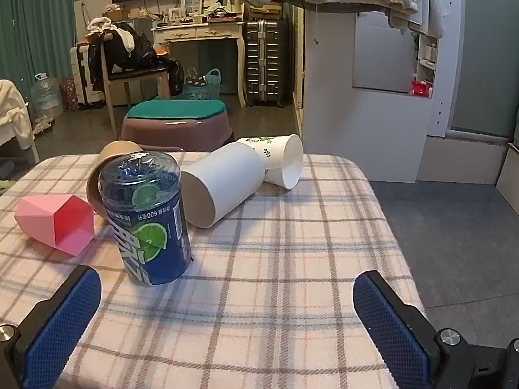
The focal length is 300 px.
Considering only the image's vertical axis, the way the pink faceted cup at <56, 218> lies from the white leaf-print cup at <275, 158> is down.
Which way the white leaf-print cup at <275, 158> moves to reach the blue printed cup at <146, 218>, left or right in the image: left.
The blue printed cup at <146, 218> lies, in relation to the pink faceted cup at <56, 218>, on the right side of it in the image.
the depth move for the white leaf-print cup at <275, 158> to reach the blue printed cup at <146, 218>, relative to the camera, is closer
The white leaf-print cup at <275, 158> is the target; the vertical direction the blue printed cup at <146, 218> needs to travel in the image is up.
